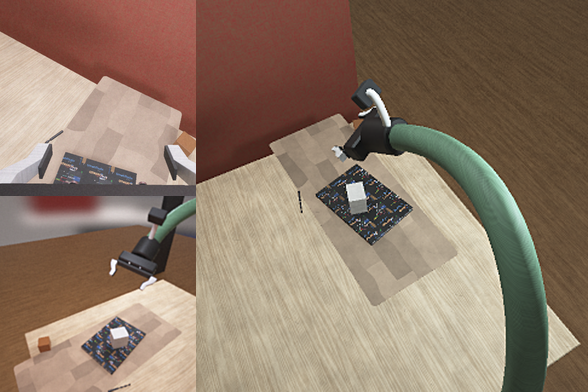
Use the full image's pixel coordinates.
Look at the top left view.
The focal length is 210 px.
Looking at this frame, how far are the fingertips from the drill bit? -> 312 mm.
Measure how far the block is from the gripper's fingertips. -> 356 mm.
